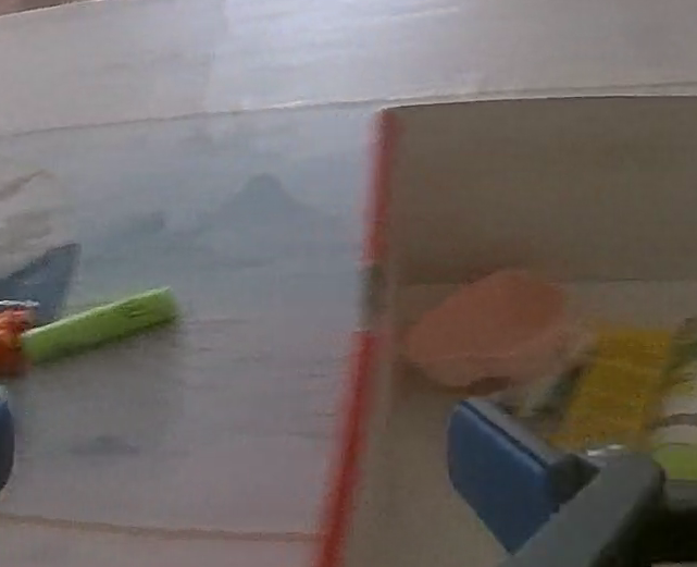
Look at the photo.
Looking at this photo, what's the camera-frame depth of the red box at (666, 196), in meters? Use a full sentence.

Seen from the camera, the red box at (666, 196) lies at a depth of 0.344 meters.

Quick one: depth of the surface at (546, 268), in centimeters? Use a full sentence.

The z-distance from the camera to the surface at (546, 268) is 38.3 centimeters.

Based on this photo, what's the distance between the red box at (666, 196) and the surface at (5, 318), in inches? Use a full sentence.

The segment joining the red box at (666, 196) and the surface at (5, 318) has a length of 13.1 inches.

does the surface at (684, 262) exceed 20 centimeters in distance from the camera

Yes

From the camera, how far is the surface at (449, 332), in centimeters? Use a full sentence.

The distance between the lens and the surface at (449, 332) is 35.1 centimeters.

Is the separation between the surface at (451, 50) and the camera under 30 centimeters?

No

